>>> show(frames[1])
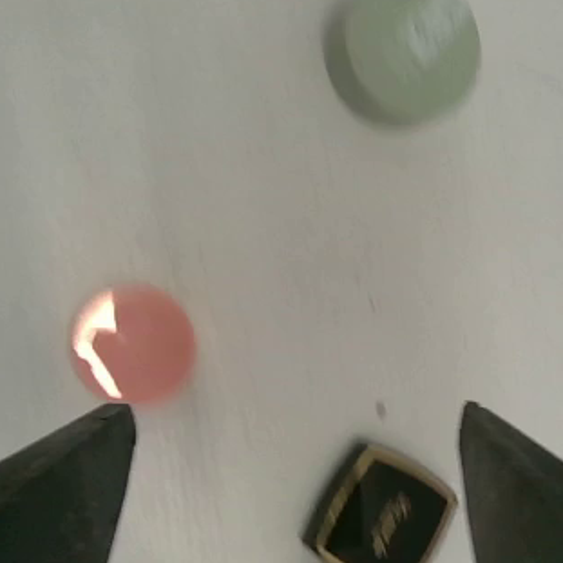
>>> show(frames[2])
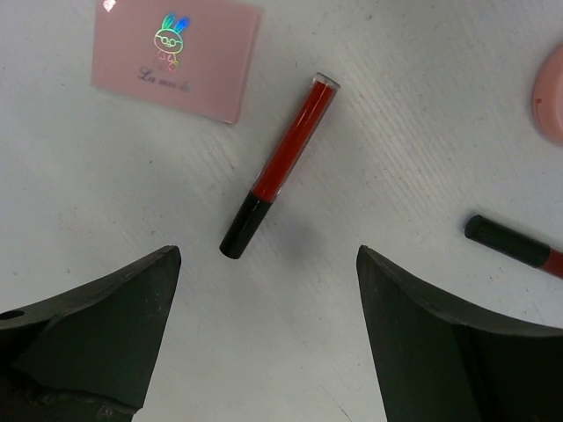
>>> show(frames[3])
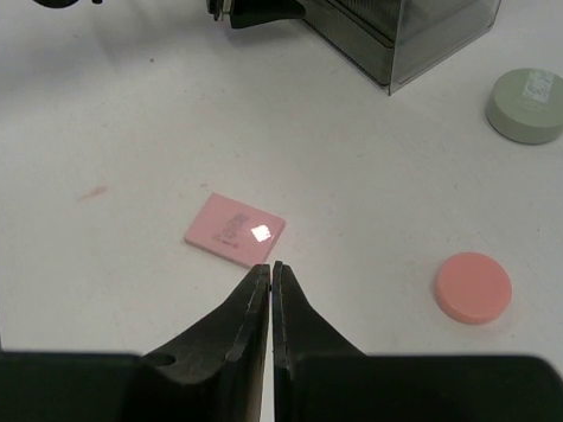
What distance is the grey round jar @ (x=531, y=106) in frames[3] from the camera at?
Around 42.4 cm
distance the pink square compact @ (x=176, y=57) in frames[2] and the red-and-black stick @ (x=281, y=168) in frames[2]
Around 7.1 cm
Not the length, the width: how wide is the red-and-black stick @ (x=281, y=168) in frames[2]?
Around 1.2 cm
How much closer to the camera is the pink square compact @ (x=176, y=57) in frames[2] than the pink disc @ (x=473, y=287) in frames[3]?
19.3 cm
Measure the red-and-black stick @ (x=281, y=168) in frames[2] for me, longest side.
Around 10.4 cm
